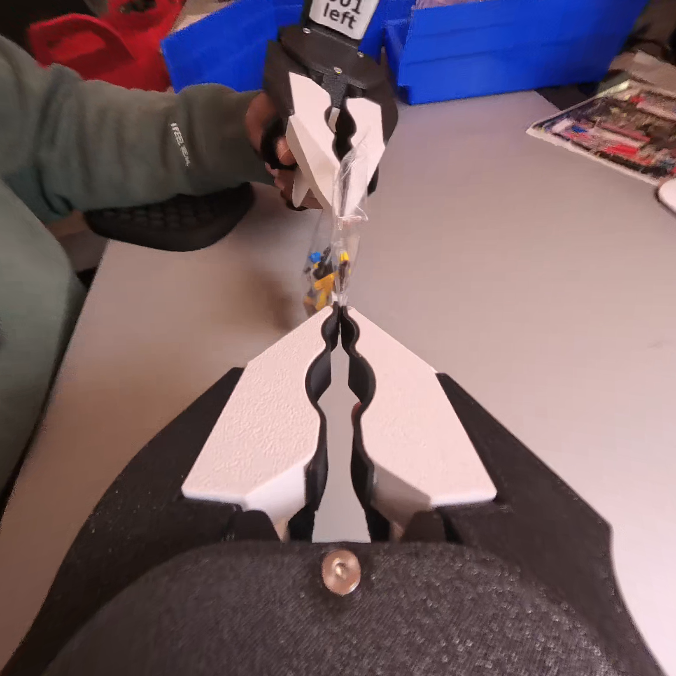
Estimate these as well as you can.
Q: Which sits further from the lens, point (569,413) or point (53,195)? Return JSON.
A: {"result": "point (53,195)"}
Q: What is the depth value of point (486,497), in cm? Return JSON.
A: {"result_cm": 6.3}
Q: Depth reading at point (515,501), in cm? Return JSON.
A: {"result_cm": 6.2}
